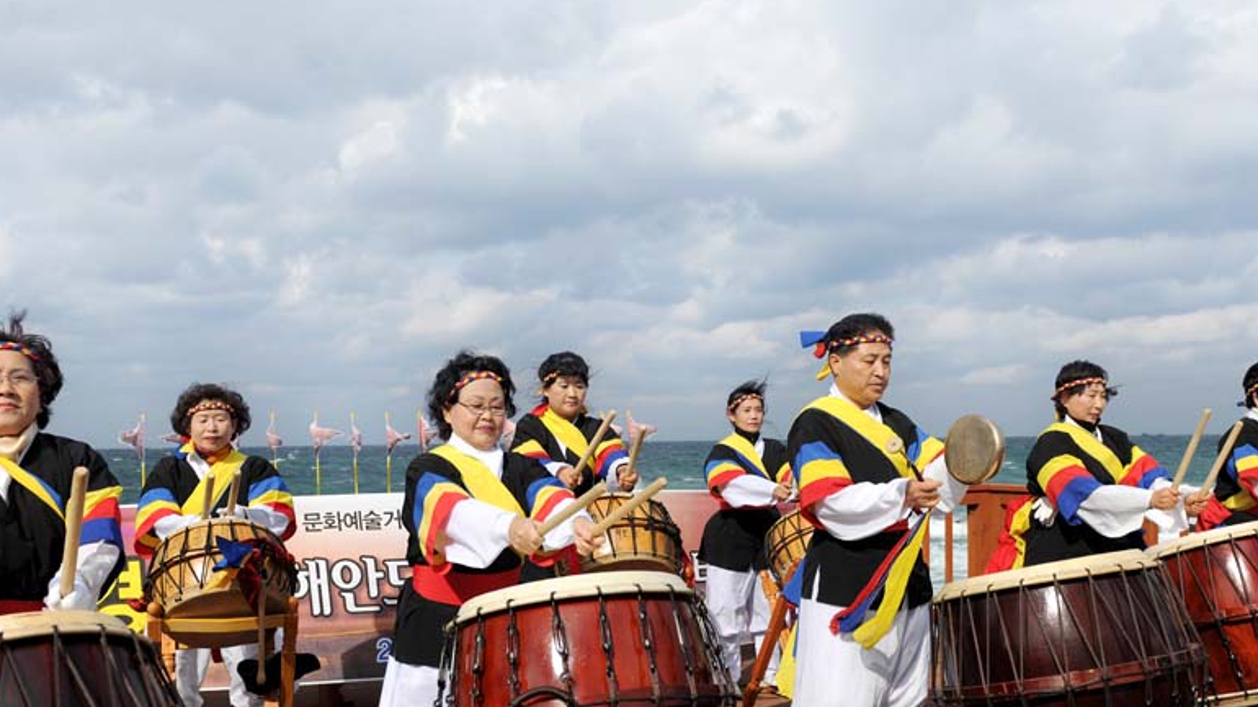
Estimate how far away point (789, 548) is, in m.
5.11
